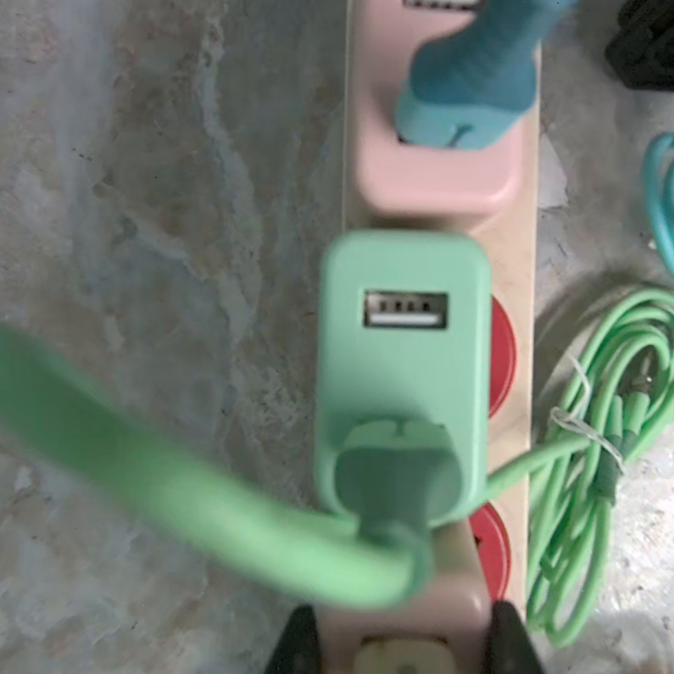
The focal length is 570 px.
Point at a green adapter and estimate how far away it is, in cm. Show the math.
Pixel: (403, 362)
Edges: (317, 384), (488, 389)
Span in pixels = √((488 - 317)² + (389 - 384)²) = 171 px
Actual span ≈ 2.7 cm
Distance from the camera = focal length × actual span / span in pixels = 570 × 2.7 / 171 = 9.0 cm
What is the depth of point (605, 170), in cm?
17.7
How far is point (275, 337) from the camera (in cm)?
18.0
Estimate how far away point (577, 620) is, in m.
0.173
